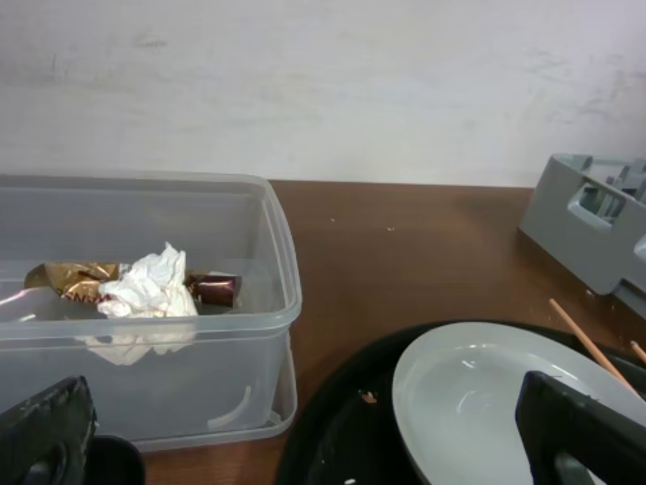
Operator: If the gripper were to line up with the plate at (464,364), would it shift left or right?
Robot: right
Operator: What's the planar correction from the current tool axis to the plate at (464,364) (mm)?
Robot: right: 123, then down: 164
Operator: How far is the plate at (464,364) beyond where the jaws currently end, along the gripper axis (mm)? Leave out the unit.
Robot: 195
